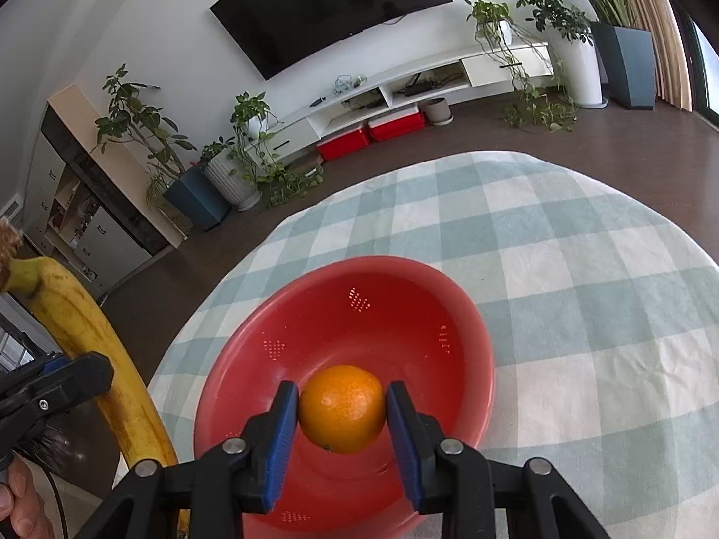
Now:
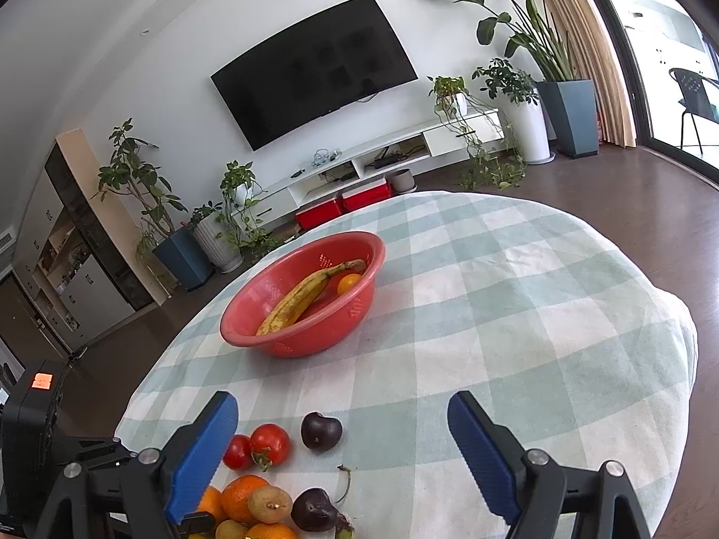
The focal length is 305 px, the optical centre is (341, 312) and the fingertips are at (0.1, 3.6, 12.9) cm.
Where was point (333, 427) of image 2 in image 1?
out of view
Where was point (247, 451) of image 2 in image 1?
out of view
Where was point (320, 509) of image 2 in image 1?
out of view
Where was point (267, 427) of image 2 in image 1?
out of view
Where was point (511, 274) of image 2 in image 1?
[664, 408]
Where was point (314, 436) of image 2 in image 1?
out of view
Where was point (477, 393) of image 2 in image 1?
out of view
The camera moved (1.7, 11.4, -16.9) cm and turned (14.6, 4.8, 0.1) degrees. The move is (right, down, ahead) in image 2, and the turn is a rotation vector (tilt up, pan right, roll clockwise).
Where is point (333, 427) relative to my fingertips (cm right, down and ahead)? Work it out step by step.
Same point in image 1: out of view, so can't triangulate
Estimated depth ≈ 20.2 cm
Right of the camera ≈ -0.6 cm
Down from the camera ≈ 8.0 cm
From the fingertips = (right, down, depth) - fingertips = (-0.6, 8.0, 20.2) - (0.1, 3.6, 12.9) = (-0.7, 4.4, 7.3) cm
Between the fingers? no
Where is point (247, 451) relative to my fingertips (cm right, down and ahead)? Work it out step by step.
Same point in image 1: out of view, so can't triangulate
Estimated depth ≈ 21.2 cm
Right of the camera ≈ -7.3 cm
Down from the camera ≈ 10.8 cm
From the fingertips = (right, down, depth) - fingertips = (-7.3, 10.8, 21.2) - (0.1, 3.6, 12.9) = (-7.4, 7.2, 8.3) cm
Between the fingers? no
